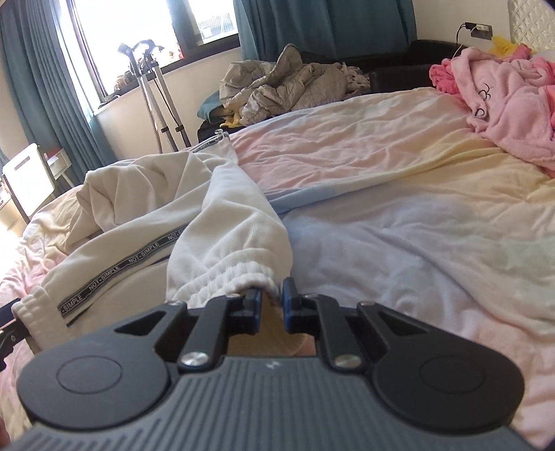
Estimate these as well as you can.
Question: Work out how far the point at <103, 113> is from the camera's viewpoint. In feet, please. Answer in JSON.
Answer: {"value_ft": 5}

Question: The point at <363, 24> is how far from the camera, in feet? Answer in JSON.
Answer: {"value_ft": 4}

Question: what depth is the point at <120, 65> at
In feet, please. Answer in JSON.
Answer: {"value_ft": 5}

Question: depth from camera for the point at <154, 85>
In feet, please. Answer in JSON.
Answer: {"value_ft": 4}

Question: Distance of the point at <55, 165> from the lens, in feet? Answer in JSON.
Answer: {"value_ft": 4}

Question: Compute the norm of the vector from the point at <55, 165> to the point at <269, 86>. In feet, please. Answer in JSON.
Answer: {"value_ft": 5}

Question: Please identify which of the point at <269, 86> and the point at <207, 65> is nearest the camera. Answer in JSON.
Answer: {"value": "point at <269, 86>"}

